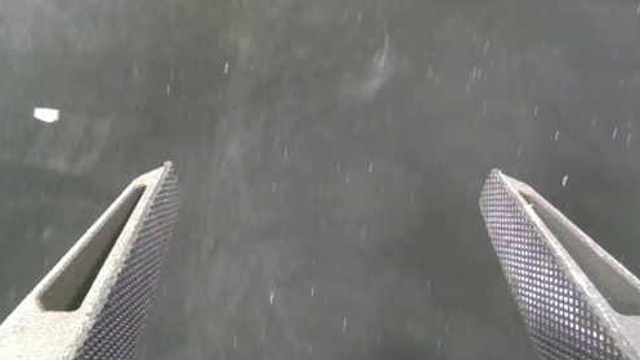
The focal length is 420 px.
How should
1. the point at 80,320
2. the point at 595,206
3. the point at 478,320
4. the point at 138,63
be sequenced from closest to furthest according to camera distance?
the point at 80,320 → the point at 478,320 → the point at 595,206 → the point at 138,63

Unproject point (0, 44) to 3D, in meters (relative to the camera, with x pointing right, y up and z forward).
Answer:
(-0.257, 0.109, 0.327)

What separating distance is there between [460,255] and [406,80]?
0.441 feet

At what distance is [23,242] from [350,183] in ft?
0.745

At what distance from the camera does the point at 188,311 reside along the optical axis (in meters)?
0.259

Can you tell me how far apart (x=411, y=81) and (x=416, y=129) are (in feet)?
0.129

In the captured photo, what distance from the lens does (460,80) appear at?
1.055 feet

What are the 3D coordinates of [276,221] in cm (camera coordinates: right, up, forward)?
(-3.0, -2.8, 28.1)

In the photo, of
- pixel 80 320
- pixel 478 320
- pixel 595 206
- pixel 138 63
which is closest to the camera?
pixel 80 320

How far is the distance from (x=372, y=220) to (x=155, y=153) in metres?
0.161

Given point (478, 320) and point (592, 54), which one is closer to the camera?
point (478, 320)

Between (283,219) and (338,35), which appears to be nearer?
(283,219)

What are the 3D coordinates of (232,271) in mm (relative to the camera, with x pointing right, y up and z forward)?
(-57, -60, 269)

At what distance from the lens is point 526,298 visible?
0.368 feet

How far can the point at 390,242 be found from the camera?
0.278 metres

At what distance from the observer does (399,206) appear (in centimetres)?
28.7

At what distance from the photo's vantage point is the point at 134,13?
1.113ft

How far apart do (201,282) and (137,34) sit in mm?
207

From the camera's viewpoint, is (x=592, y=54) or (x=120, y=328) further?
(x=592, y=54)

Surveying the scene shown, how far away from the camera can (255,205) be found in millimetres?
285

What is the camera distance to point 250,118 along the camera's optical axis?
30.7cm

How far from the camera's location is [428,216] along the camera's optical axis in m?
0.285

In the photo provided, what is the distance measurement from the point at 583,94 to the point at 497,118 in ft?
0.226
